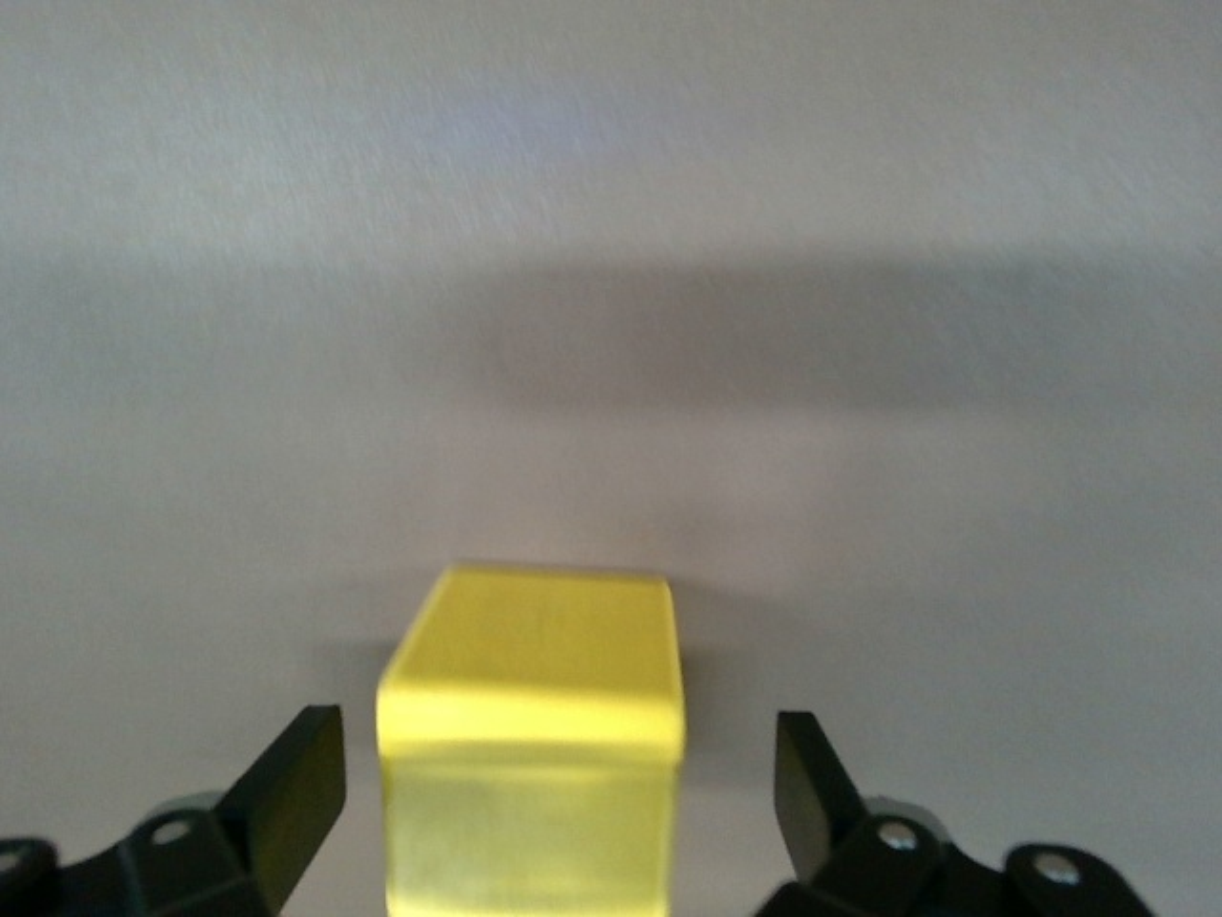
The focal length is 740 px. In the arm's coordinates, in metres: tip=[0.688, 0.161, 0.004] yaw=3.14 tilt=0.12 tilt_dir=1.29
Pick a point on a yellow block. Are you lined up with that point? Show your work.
Yellow block: at (531, 688)
Going straight down, the gripper lands at: (567, 730)
Error right in the picture ≈ -0.002 m
Error up in the picture ≈ 0.033 m
Picture right, in the arm's axes = (cos(yaw), sin(yaw)) = (cos(3.14), sin(3.14)) = (-1.000, 0.002)
Picture up, in the arm's axes = (-sin(yaw), cos(yaw)) = (-0.002, -1.000)
Move = error right * picture right + error up * picture up = -0.002 * (-1.000, 0.002) + 0.033 * (-0.002, -1.000) = (0.002, -0.033) m
New position = tip + move = (0.688, 0.161) + (0.002, -0.033) = (0.690, 0.128) m
Distance to move = sqrt(0.002^2 + (-0.033)^2) = 0.033 m
Lined up (within 0.02 m)? 0.033 >= 0.02, so no
